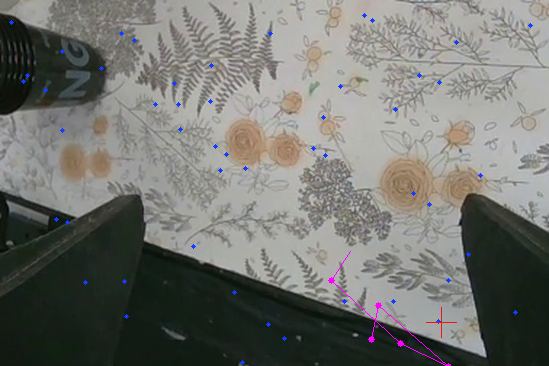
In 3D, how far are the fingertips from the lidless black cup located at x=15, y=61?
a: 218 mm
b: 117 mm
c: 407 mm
c
